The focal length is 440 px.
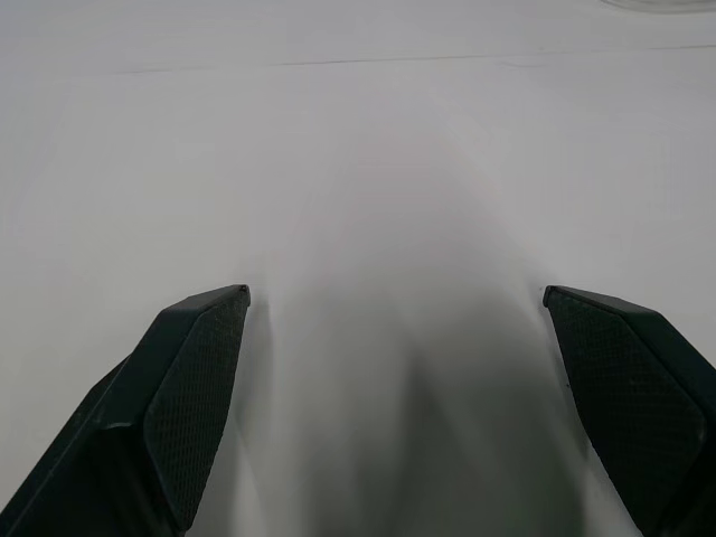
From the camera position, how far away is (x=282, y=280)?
0.117 meters

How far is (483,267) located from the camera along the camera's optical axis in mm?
118

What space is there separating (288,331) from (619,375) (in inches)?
2.71

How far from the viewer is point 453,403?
94 millimetres

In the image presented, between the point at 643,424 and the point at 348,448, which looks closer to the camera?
the point at 643,424

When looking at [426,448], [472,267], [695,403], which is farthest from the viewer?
[472,267]

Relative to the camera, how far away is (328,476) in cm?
8.5

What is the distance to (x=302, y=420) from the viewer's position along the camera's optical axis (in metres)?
0.092

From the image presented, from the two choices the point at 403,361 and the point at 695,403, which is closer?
the point at 695,403

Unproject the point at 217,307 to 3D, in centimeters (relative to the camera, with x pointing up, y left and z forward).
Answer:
(-0.7, 2.5, 8.0)

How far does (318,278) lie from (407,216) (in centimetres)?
3.5

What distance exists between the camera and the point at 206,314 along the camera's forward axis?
0.075m

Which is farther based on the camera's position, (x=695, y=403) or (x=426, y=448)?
(x=426, y=448)

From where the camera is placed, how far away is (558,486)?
0.270 feet

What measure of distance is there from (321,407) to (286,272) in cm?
4.0

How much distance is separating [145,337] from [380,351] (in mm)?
52

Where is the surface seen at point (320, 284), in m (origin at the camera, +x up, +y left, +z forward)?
(-0.004, 0.010, 0.116)

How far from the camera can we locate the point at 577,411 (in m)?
0.083

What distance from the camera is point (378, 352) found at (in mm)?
102

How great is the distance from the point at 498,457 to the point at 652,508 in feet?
0.093

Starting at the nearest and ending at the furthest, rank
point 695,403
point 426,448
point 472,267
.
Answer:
point 695,403 → point 426,448 → point 472,267

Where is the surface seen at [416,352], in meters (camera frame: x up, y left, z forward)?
(-0.019, -0.013, 0.101)
